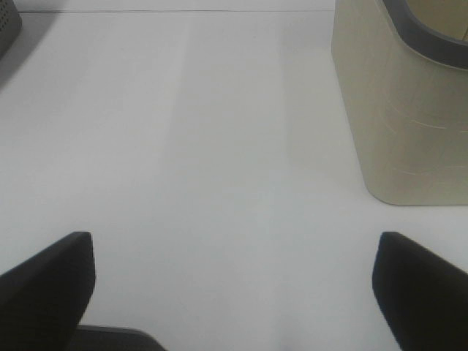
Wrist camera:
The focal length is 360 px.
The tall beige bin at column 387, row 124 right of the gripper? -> Yes.
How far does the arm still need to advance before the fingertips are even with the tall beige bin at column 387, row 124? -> 222 mm.
